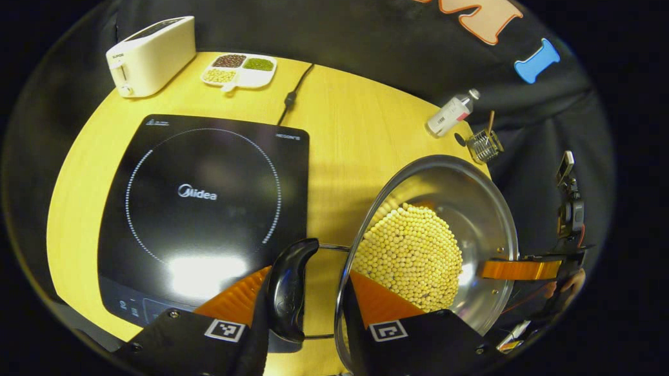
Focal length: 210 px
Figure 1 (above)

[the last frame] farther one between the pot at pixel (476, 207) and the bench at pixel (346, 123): the bench
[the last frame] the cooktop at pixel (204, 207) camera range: 7.6 in
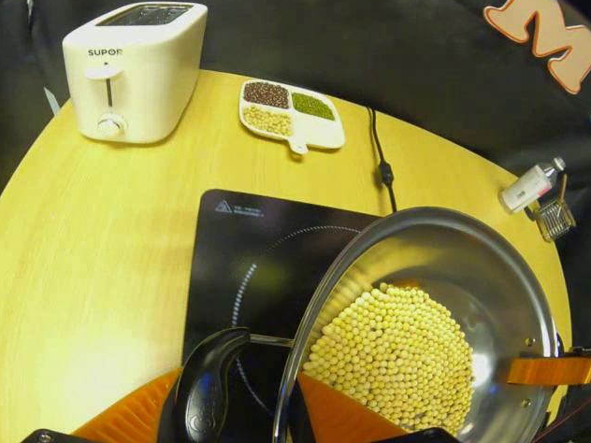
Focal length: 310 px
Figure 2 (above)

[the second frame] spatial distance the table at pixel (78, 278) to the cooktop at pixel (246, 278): 5.9 in
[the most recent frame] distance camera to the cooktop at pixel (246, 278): 8.4 in
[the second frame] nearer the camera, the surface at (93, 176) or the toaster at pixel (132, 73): the toaster at pixel (132, 73)
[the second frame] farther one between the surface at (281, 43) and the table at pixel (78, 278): the surface at (281, 43)
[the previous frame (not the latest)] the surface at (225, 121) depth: 9.7 in
